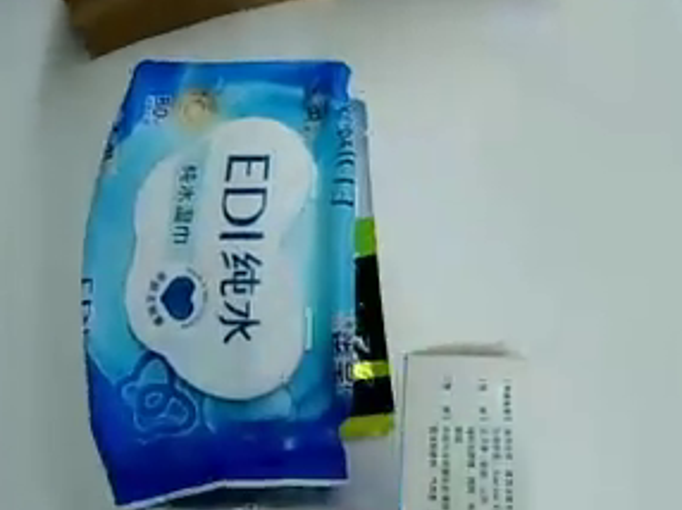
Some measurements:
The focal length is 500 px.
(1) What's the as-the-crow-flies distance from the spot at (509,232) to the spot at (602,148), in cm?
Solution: 8.1 centimeters
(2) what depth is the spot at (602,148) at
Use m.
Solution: 0.247 meters
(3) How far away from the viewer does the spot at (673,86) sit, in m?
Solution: 0.266 meters
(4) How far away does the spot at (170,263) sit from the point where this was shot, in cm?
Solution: 18.8 centimeters
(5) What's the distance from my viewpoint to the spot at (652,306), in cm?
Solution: 21.9 centimeters
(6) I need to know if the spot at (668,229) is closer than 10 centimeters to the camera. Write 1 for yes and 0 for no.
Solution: 0
